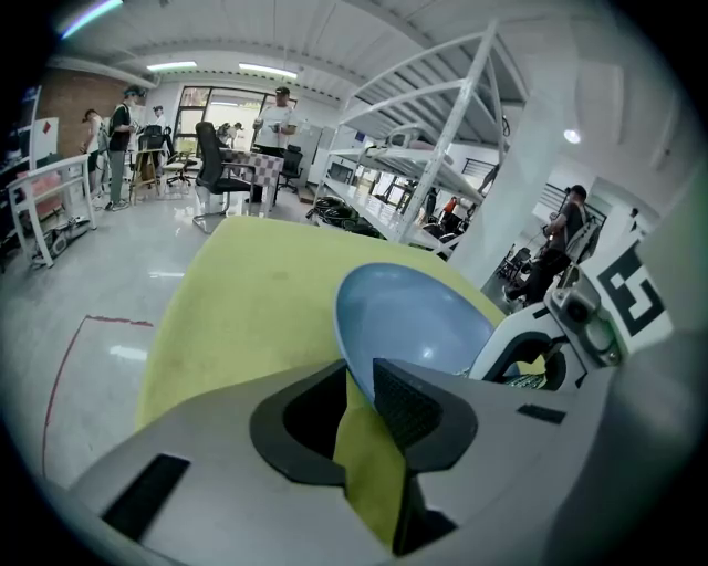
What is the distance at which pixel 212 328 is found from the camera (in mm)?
110

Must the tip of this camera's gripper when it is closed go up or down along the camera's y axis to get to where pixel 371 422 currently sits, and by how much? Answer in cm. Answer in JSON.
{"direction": "down", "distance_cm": 5.8}

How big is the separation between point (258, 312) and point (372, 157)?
51.79 inches

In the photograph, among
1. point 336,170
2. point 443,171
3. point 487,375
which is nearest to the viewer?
point 487,375

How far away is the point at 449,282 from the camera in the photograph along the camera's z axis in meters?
0.405

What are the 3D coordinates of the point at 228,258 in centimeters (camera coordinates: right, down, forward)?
(-16.4, -2.8, 18.2)

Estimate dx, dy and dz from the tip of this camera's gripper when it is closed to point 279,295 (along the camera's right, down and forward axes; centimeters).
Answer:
(-9.4, -3.6, 6.6)

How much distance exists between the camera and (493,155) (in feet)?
14.097

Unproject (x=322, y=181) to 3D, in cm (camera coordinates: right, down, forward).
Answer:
(-49.5, -141.8, 217.4)

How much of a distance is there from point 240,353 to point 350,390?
94 millimetres

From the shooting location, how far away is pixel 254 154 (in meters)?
1.344

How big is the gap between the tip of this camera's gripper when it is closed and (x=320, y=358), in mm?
52

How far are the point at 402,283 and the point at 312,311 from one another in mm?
135

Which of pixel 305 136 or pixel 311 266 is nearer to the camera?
pixel 311 266

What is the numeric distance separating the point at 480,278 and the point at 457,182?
619 millimetres

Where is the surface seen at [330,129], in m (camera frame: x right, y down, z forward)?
(-0.773, -4.356, 3.831)

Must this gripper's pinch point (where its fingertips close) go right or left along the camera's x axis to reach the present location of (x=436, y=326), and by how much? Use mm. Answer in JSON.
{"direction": "right", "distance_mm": 105}

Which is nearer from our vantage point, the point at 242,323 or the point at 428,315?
the point at 242,323

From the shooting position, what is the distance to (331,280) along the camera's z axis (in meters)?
0.235

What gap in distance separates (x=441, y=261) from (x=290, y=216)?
2355 millimetres

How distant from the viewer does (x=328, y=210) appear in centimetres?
195.9

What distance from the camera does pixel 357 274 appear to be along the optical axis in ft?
0.671

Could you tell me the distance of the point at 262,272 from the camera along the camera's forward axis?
191 millimetres

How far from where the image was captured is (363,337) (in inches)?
6.87

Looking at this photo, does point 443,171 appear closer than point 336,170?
Yes

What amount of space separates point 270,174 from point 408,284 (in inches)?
79.33

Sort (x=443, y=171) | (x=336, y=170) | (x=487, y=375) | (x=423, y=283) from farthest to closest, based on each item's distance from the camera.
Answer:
(x=336, y=170)
(x=443, y=171)
(x=423, y=283)
(x=487, y=375)
